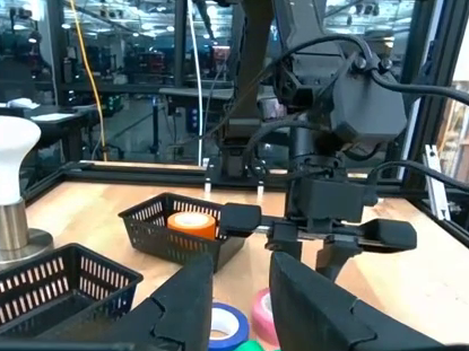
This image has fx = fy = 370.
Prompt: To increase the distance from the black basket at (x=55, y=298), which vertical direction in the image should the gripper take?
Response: Up.

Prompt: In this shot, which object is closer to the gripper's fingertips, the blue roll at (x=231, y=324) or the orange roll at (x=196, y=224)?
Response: The blue roll.

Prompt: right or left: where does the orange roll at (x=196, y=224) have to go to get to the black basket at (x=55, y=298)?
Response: Left.

